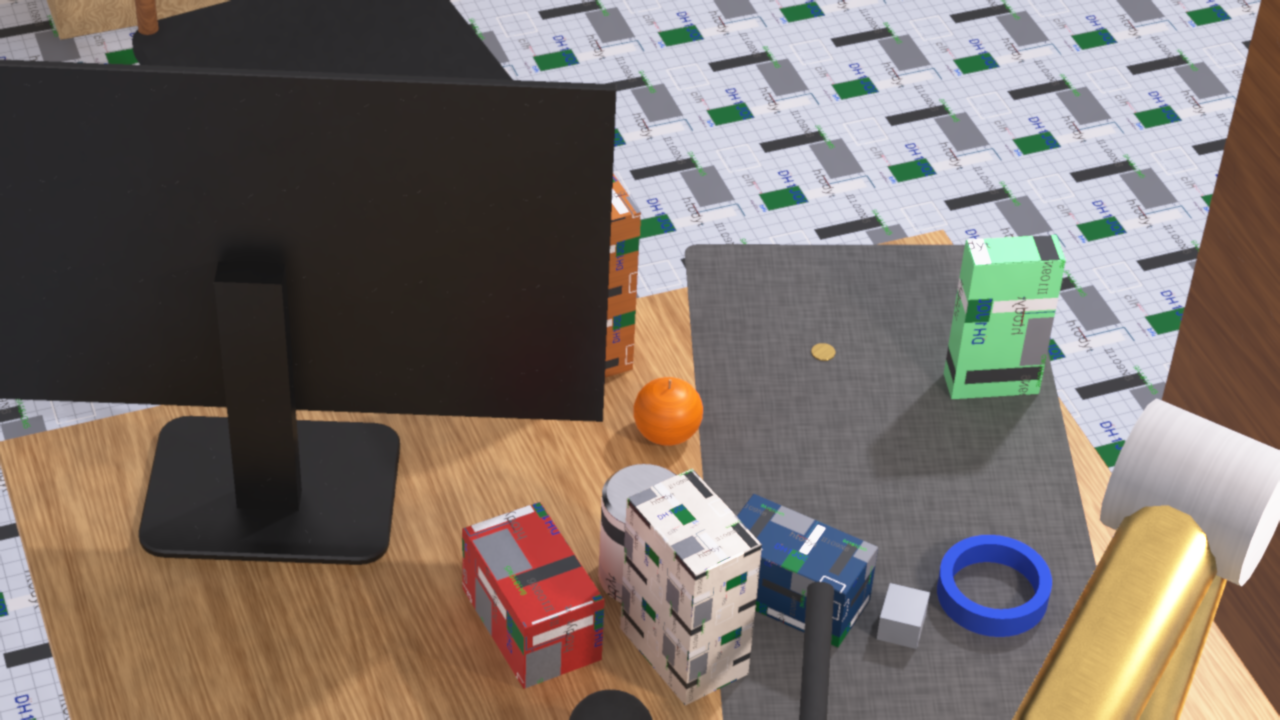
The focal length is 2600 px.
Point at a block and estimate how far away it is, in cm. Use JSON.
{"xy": [903, 615], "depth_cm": 221.9}
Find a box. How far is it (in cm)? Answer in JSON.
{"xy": [532, 594], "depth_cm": 215.4}
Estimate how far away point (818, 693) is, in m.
2.06
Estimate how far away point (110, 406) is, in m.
3.72
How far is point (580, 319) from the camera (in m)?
2.18
